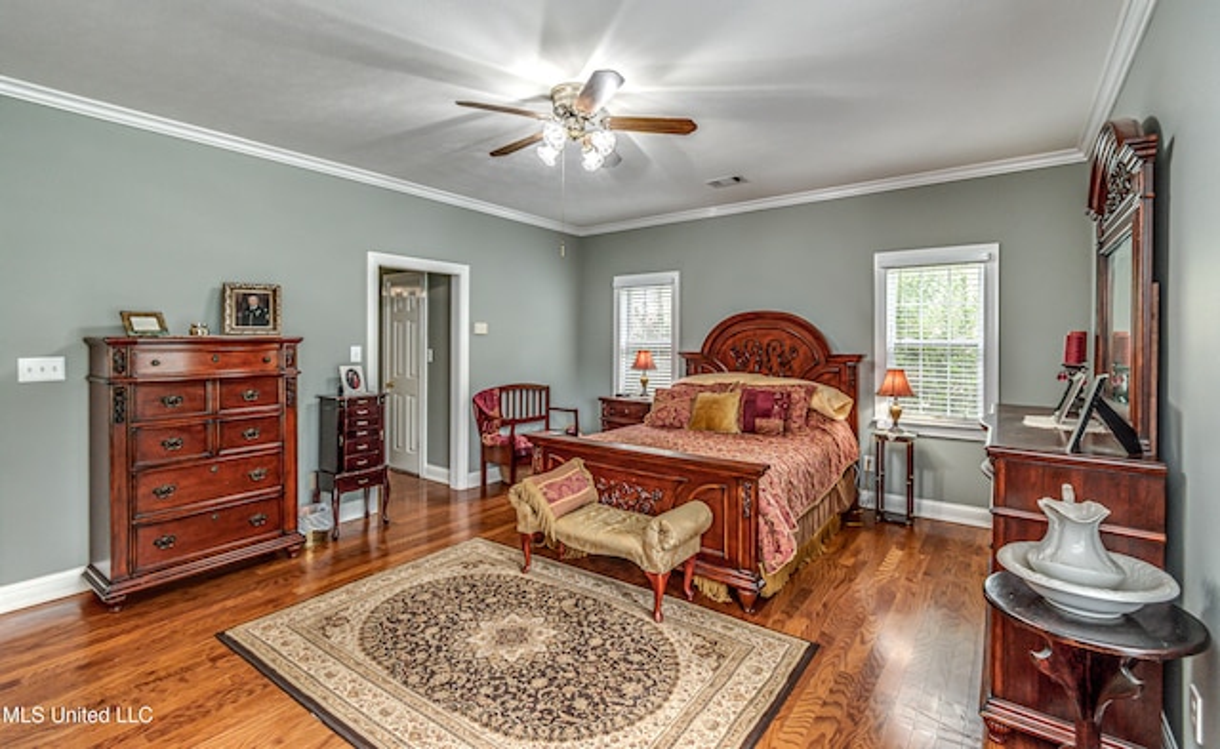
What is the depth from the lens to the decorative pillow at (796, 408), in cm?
435.9
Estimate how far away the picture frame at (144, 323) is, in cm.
336.2
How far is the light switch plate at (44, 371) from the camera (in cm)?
310.9
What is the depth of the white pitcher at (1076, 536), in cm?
160.8
